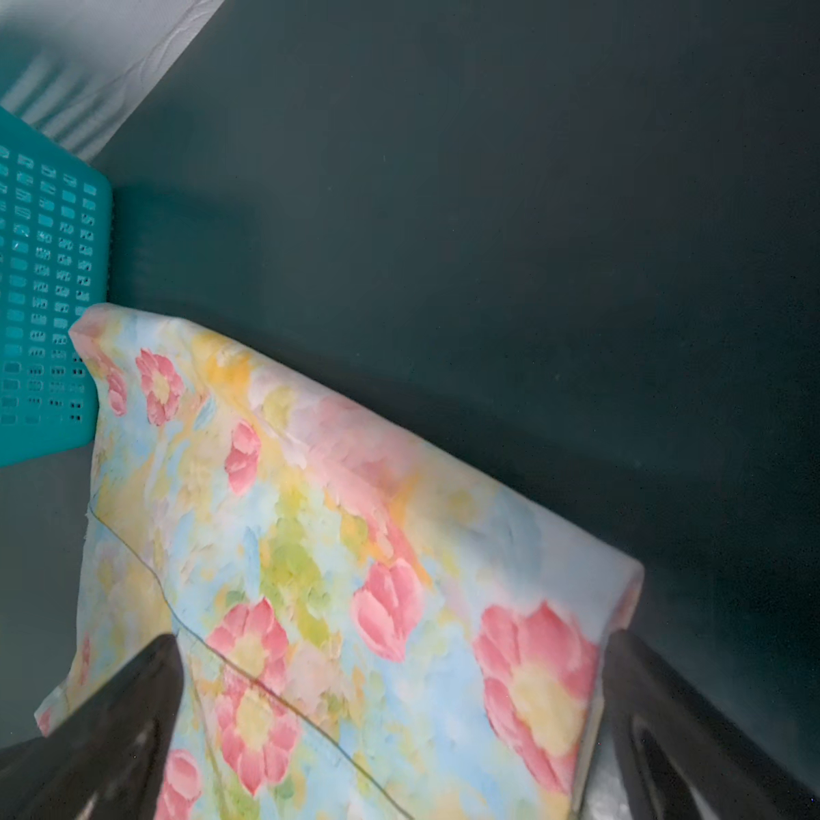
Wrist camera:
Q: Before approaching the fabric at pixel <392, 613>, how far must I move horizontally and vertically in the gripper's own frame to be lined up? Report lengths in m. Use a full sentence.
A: The gripper should go 0.004 m to the right and 0.044 m down.
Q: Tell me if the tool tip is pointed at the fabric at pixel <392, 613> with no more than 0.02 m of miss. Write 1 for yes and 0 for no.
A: 0
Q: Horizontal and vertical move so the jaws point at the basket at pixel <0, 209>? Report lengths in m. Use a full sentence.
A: The move is 0.240 m to the left and 0.058 m up.
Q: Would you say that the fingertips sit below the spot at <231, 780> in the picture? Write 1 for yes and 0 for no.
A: 0.
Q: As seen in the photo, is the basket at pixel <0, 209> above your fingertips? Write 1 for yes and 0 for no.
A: 1.
